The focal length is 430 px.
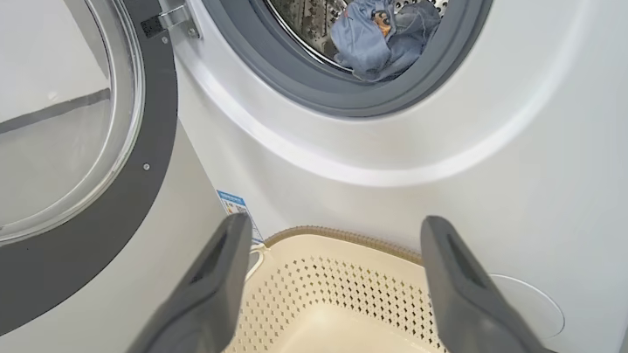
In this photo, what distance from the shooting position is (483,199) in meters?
0.382

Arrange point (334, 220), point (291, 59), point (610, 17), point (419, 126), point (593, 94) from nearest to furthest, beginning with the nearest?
point (610, 17) → point (593, 94) → point (419, 126) → point (291, 59) → point (334, 220)

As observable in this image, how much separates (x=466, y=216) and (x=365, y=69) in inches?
6.94

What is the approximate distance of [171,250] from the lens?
80.6cm

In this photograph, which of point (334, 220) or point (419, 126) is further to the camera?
point (334, 220)

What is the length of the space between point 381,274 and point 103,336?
0.458 m

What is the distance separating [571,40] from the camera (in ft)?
0.872

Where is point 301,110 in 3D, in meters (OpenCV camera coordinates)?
(-0.013, -0.075, 0.484)

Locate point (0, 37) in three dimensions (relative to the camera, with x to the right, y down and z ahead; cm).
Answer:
(-28.9, -12.9, 38.6)

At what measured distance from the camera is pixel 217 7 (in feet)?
1.521

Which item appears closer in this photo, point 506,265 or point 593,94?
point 593,94

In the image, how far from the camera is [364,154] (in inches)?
18.22

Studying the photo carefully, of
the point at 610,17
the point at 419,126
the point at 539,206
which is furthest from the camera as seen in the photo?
the point at 419,126

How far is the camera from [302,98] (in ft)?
1.538

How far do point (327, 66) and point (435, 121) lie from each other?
0.515ft

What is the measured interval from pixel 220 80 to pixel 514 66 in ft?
1.152

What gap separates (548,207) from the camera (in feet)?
1.137

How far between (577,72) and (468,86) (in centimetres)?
8.7

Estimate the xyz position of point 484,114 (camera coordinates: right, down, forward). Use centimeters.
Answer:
(14.1, -5.2, 34.7)

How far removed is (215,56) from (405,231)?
305mm

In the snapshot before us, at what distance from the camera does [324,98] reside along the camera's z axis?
453 millimetres

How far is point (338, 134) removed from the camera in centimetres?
47.2

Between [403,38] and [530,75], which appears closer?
[530,75]
